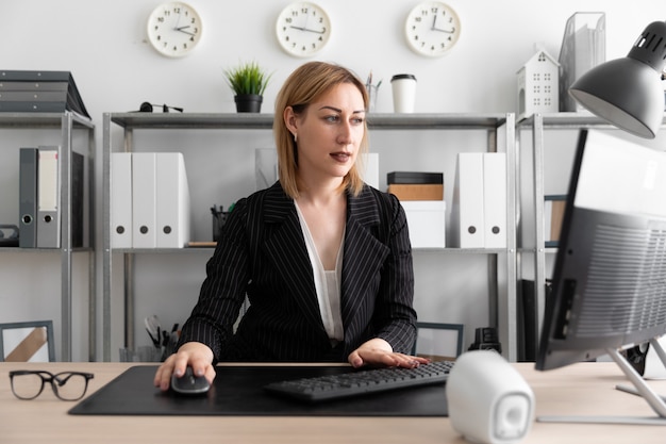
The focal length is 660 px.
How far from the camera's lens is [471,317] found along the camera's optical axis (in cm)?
290

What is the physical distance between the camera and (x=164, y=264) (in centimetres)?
289

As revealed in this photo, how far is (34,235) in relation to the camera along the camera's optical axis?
2.55 metres

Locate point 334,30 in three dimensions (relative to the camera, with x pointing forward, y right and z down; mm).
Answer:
(2885, 7, -841)

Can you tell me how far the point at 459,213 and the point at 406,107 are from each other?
481 mm

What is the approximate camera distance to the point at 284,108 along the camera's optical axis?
1775 mm

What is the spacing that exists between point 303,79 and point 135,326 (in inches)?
64.3

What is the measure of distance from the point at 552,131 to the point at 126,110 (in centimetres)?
189

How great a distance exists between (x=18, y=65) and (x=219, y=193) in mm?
1041

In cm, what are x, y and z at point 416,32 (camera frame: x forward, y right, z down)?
(287, 37, -83)

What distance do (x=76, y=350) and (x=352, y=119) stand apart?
188 centimetres

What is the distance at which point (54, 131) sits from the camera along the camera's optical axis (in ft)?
9.48

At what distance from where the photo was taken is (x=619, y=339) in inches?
37.2

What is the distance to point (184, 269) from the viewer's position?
2.90m

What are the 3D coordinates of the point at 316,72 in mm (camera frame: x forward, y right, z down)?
(1702, -43, -386)

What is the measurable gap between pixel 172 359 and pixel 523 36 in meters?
2.31

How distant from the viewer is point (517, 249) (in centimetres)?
270

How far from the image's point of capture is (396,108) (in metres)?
2.67
